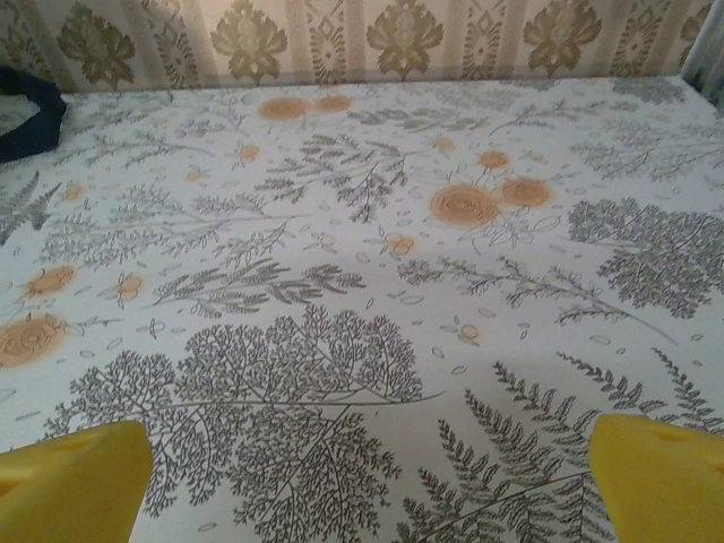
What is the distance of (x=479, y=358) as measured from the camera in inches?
7.73

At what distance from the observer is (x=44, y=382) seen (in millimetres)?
193

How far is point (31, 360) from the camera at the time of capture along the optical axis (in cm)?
20.1

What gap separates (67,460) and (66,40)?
0.46 meters

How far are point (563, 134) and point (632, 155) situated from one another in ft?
0.16

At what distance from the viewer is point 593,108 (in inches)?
13.68

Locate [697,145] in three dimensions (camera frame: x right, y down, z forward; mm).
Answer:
(234, -89, 308)

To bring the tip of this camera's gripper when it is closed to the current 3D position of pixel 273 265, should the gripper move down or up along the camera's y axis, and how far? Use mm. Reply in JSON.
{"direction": "up", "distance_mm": 39}

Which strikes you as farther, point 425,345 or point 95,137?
point 95,137

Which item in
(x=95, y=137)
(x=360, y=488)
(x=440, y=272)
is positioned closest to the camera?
(x=360, y=488)

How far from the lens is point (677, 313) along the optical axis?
0.21m

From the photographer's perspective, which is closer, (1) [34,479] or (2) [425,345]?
(1) [34,479]

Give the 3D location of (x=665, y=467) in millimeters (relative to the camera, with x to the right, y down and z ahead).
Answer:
(49, 32, 72)

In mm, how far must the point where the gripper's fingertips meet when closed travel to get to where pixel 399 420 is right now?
88

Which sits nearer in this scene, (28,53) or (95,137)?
(95,137)

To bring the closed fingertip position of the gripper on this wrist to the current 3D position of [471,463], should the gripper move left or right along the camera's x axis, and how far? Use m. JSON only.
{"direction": "right", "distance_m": 0.039}

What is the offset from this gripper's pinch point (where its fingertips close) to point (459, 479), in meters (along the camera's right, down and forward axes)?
(0.034, 0.041, 0.068)

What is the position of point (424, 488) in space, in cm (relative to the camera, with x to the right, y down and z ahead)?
(2.2, 7.9, 16.0)

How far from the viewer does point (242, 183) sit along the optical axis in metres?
0.29

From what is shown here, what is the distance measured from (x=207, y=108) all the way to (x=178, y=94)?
41 mm

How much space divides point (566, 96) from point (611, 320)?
23.3cm

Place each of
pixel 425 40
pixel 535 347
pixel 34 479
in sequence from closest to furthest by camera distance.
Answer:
pixel 34 479
pixel 535 347
pixel 425 40

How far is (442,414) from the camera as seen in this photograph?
17.9 cm

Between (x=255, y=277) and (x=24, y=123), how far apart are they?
0.24m

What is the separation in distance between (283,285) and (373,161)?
12.2cm

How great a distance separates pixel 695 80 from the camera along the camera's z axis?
0.40 metres

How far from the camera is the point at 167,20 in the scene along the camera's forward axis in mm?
387
